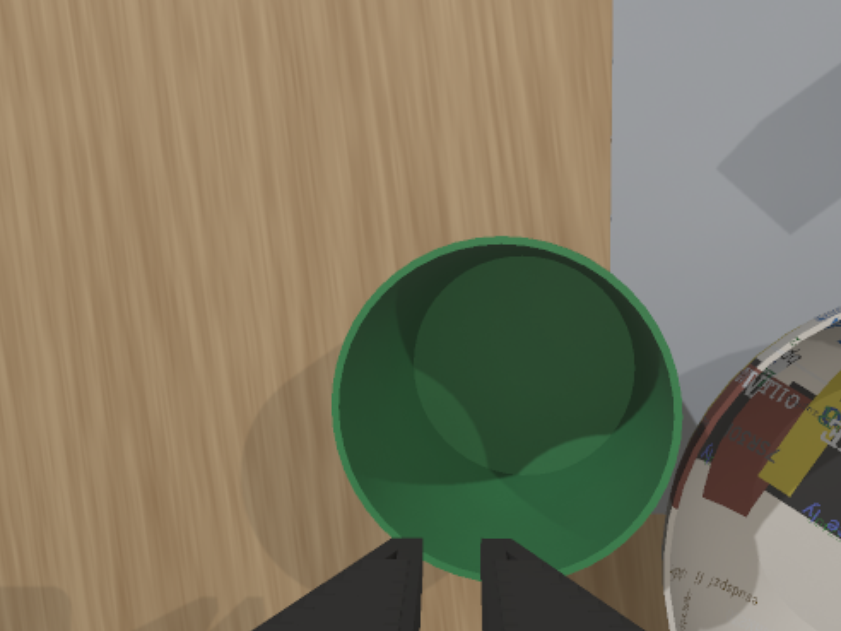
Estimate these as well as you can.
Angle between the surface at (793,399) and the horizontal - 35 degrees
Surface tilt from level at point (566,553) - 90 degrees
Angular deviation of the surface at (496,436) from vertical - 90 degrees
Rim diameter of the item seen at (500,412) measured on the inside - 6.7 centimeters
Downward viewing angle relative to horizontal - 78 degrees
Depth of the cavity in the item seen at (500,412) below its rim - 6.0 centimeters
